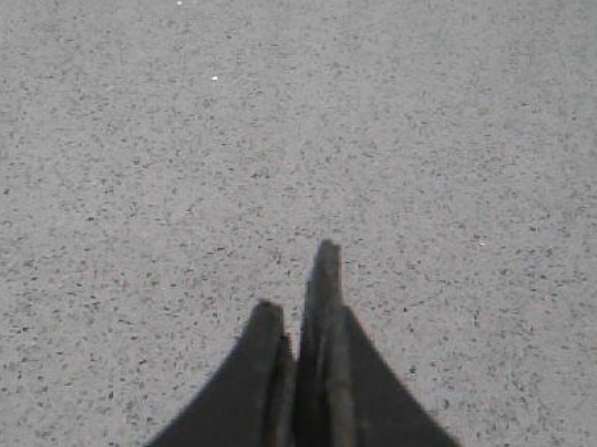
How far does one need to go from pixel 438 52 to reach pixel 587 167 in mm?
140

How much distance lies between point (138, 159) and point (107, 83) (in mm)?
80

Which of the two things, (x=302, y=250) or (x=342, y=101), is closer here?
(x=302, y=250)

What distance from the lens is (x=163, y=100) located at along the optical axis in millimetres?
455

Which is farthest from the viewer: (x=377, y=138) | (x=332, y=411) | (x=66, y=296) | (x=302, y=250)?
(x=377, y=138)

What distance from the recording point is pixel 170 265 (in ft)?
1.171

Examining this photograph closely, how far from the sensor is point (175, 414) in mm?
300

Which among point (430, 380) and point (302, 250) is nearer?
point (430, 380)

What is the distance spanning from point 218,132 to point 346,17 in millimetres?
172

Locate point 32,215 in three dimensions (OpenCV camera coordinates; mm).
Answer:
(-131, -4, 375)

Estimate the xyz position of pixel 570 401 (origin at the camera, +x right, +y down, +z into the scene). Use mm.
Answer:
(113, 74, 315)

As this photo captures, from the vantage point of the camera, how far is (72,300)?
1.109 feet

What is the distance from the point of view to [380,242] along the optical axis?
37.7cm

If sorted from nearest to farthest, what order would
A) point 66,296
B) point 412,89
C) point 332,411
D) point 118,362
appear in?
point 332,411, point 118,362, point 66,296, point 412,89

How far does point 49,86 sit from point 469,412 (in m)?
0.311

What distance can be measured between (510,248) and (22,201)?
0.248 meters

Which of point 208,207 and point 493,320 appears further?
point 208,207

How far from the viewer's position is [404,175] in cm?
41.8

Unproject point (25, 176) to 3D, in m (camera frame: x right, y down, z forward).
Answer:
(-0.143, -0.025, 0.396)

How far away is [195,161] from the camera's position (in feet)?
1.360

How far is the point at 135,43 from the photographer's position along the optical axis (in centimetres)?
50.0

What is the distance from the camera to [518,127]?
0.458m

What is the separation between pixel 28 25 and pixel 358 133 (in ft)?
0.796
